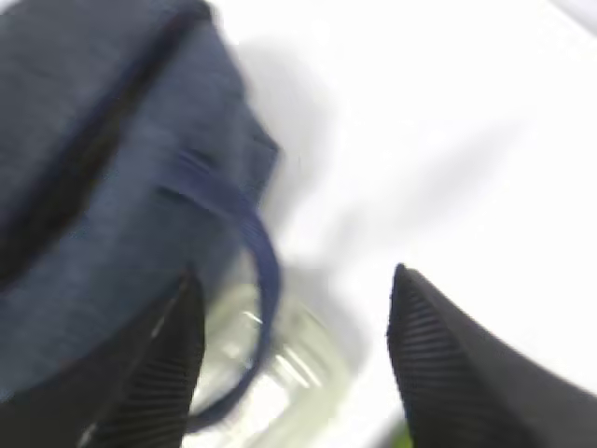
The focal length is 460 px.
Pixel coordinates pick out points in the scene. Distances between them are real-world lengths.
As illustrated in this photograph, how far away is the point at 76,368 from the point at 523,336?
0.314 metres

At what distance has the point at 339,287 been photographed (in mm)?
339

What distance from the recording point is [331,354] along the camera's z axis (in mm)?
290

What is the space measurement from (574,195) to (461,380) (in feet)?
1.006

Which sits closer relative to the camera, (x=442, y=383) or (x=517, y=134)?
(x=442, y=383)

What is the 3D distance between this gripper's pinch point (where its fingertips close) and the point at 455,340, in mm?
47

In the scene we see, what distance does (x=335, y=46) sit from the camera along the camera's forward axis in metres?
0.377

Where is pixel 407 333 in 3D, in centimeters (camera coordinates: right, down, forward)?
(2.4, 2.9, 10.5)

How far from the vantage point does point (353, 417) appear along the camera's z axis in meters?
0.323

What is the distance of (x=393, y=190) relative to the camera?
34.8cm

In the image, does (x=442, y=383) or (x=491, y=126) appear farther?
(x=491, y=126)

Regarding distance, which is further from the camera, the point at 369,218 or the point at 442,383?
the point at 369,218

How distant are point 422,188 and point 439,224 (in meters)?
0.030

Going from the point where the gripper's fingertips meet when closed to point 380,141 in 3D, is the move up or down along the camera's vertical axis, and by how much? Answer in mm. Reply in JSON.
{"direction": "up", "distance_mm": 76}

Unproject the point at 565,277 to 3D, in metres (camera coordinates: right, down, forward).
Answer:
(0.184, 0.049, 0.321)

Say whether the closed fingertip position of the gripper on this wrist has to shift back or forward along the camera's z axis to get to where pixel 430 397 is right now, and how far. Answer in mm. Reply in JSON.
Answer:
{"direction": "back", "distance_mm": 29}

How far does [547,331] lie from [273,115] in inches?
10.05

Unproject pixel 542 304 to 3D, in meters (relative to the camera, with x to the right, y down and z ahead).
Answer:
(0.167, 0.068, 0.320)

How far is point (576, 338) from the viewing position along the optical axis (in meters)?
0.314

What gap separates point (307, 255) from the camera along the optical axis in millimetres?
346

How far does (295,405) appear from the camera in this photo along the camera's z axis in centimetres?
27.3

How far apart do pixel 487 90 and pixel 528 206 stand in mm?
94

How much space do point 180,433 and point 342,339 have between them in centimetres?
24.3

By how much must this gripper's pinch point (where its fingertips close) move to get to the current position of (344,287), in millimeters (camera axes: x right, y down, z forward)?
(34, 34, 218)

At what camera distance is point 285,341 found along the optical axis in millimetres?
286
